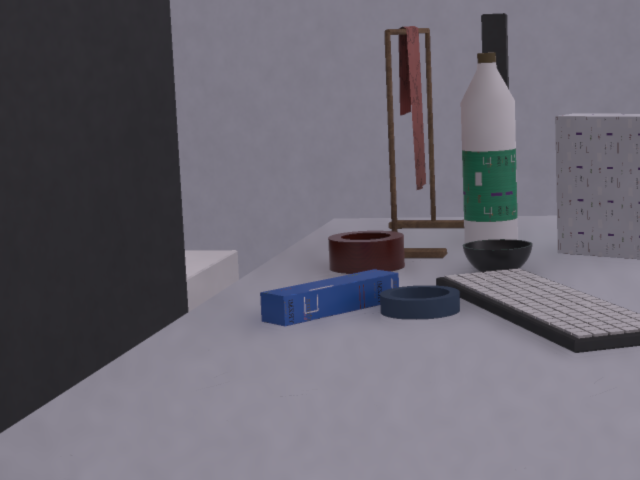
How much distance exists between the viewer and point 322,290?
1706 millimetres

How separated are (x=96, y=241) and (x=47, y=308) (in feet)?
0.724

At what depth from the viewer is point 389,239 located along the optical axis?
2.016 meters

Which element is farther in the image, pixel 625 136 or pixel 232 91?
pixel 232 91

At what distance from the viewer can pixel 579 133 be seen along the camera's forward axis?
2.061 metres

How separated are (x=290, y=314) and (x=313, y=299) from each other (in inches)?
1.59

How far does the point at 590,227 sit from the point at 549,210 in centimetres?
270.8

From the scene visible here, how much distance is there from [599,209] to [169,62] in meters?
0.974

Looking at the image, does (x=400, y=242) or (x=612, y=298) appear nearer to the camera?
(x=612, y=298)

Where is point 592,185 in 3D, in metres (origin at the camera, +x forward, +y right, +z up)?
(2.059, 0.412, 0.083)

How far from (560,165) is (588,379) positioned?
0.780 m

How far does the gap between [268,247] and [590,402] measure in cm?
430.4

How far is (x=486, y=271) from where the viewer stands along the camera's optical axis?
1952 mm

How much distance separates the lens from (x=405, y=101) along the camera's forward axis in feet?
7.437

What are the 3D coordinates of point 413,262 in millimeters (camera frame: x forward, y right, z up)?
(2092, 144, -35)

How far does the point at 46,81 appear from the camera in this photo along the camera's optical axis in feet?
6.885

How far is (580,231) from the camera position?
208.4 cm

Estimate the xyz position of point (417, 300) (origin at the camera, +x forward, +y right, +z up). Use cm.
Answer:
(167.3, 12.0, -7.4)

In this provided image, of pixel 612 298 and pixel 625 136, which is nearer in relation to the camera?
pixel 612 298

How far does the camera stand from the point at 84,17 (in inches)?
88.36

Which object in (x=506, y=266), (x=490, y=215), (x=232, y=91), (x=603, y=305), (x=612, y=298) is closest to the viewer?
(x=603, y=305)

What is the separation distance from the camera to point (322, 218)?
17.593 feet

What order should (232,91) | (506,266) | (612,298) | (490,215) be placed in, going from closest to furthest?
1. (612,298)
2. (506,266)
3. (490,215)
4. (232,91)
